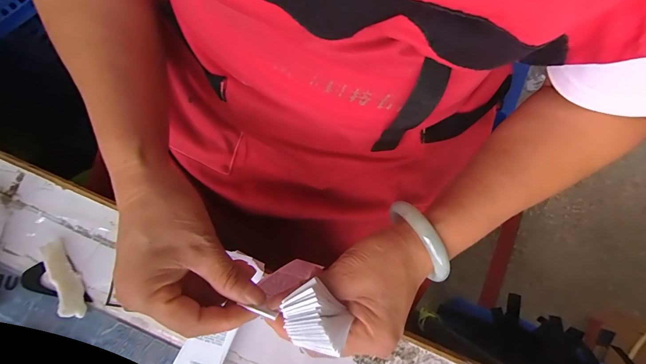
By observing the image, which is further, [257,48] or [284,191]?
[284,191]

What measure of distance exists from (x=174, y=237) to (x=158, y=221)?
0.55 inches

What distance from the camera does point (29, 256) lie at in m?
0.31

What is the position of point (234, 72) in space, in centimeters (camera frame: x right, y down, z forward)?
(-7.8, -9.6, 28.3)

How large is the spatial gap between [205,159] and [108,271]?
14.7 centimetres

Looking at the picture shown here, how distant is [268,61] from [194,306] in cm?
18.8

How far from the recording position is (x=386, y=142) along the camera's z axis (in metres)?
0.31

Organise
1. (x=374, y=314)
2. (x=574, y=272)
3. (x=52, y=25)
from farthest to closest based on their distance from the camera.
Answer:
(x=574, y=272) → (x=52, y=25) → (x=374, y=314)

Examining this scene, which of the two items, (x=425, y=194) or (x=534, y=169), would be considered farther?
(x=425, y=194)

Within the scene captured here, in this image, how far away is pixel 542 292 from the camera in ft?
3.33

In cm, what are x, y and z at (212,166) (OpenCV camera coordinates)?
(-13.0, -1.8, 37.6)

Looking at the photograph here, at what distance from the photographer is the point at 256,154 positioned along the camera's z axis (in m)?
0.38

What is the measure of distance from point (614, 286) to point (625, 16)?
1.21 metres

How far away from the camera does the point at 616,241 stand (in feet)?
3.55

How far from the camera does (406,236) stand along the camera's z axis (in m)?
0.23

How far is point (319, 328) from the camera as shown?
0.20 meters

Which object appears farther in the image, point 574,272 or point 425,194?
point 574,272

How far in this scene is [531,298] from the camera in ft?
3.32

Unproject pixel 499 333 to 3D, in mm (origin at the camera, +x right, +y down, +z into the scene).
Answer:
(404, 345, 735)

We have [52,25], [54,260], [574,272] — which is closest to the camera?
[52,25]

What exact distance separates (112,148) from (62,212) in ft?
0.53

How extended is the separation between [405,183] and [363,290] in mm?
155

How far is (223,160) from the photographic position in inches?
14.89
